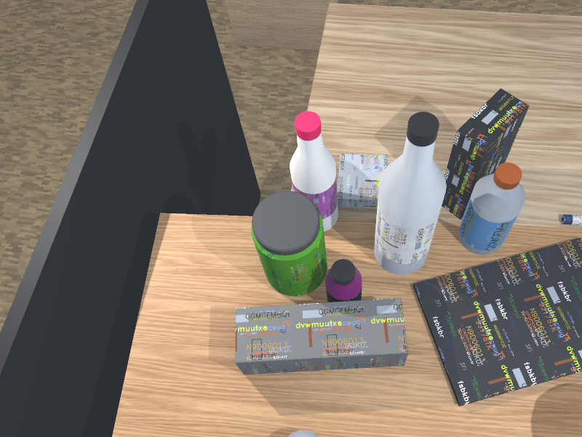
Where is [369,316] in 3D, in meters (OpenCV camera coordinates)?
(0.099, 0.122, 0.716)

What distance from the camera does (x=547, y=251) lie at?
31.23 inches

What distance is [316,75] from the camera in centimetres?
99.3

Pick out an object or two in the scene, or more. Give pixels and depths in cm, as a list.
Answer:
- box (321, 336): 71.0 cm
- bottle (343, 282): 70.0 cm

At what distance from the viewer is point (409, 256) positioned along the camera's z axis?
0.75 m

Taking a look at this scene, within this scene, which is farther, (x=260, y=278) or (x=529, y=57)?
(x=529, y=57)

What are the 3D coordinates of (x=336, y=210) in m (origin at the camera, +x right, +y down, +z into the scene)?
(0.066, -0.011, 0.832)

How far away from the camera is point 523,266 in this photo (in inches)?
30.96

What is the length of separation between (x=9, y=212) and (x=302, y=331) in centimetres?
150.1

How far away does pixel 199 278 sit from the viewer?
2.741 feet

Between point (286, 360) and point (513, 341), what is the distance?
296 millimetres

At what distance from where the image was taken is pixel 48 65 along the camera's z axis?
2.17 m

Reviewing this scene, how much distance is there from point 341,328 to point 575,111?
0.53 m

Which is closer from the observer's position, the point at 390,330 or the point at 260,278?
the point at 390,330

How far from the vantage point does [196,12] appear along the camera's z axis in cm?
109.3

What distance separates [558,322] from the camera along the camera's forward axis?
74.7 cm

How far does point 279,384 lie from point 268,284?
0.464ft

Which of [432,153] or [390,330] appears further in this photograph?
[390,330]
